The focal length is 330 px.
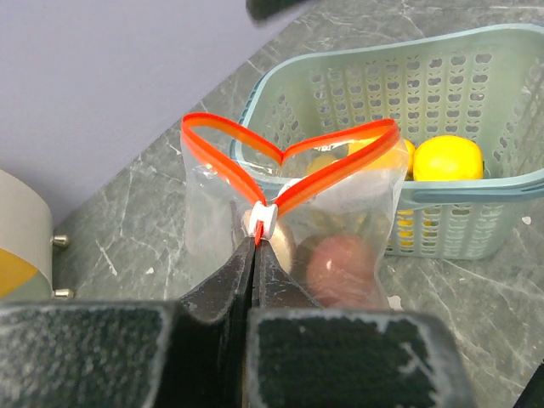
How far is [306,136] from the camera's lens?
473mm

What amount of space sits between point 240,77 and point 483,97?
0.51 meters

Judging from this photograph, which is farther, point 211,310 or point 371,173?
point 371,173

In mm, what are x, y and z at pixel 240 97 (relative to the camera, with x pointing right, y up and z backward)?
(-63, 227, -693)

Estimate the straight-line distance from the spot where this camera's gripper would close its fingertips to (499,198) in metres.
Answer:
0.18

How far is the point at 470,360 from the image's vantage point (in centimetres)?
31.6

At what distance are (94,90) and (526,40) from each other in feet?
2.04

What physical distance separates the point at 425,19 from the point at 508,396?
2.092ft

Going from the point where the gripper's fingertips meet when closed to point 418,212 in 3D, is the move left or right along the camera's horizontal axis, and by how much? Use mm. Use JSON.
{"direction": "right", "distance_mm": 128}

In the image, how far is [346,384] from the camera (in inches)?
1.16

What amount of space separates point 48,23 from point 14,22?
0.139 ft

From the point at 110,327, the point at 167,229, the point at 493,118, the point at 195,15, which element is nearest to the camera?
the point at 110,327

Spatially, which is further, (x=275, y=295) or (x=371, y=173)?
(x=371, y=173)

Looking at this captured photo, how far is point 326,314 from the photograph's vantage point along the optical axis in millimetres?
34

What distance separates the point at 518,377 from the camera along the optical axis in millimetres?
298

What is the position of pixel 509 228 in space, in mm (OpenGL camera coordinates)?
(217, -20, -299)

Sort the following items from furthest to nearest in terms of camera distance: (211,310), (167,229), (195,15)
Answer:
(195,15), (167,229), (211,310)

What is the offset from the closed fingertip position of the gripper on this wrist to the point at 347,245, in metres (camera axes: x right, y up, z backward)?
(0.055, -0.010, -0.098)

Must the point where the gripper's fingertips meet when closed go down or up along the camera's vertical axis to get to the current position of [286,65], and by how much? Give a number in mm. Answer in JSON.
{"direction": "up", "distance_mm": 185}

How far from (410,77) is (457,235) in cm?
18.4

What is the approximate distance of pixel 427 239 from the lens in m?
0.33

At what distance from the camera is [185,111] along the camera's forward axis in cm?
73.2

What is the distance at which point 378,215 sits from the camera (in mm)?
248

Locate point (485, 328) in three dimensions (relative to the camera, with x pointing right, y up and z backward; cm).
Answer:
(21.3, -12.1, -32.6)

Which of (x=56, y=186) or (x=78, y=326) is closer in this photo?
(x=78, y=326)

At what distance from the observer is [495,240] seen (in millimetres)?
317
